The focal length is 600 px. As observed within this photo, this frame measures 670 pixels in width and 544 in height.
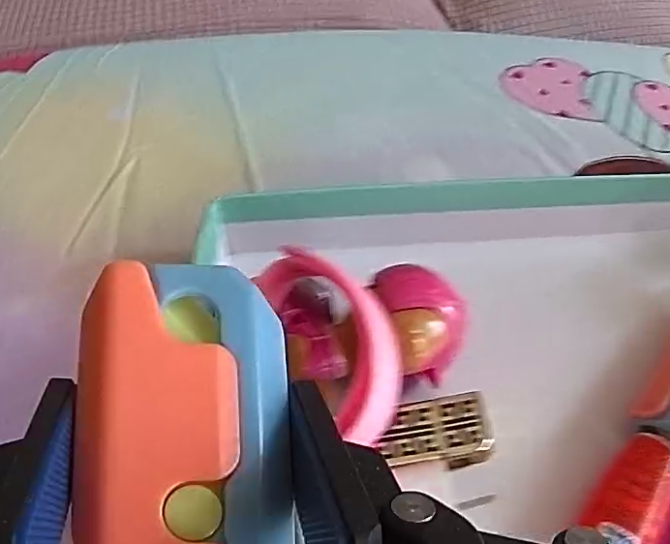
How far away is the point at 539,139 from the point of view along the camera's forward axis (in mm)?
276

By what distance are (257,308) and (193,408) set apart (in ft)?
0.075

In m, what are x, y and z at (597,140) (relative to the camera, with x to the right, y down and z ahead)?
(0.136, -0.062, 0.277)

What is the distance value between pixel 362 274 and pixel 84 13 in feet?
1.021

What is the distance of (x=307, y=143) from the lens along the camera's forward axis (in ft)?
0.893

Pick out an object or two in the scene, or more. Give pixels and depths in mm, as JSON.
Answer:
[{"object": "orange-and-blue toy", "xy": [174, 427], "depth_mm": 100}, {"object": "teal tray", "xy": [502, 198], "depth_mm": 224}]

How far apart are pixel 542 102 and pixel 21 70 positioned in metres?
0.313

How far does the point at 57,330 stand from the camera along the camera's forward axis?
213 millimetres

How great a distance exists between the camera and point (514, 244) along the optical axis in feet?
0.777

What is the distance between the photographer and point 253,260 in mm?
230

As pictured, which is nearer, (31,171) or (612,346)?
(612,346)

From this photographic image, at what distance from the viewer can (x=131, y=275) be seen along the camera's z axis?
10.7cm

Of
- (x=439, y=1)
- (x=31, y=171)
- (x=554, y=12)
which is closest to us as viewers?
(x=31, y=171)

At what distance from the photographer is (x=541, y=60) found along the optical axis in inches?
12.80

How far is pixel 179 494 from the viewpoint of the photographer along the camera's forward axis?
0.316 ft

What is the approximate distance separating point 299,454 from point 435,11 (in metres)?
0.414

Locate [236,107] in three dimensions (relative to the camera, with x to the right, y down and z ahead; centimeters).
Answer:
(-4.8, -8.2, 28.9)
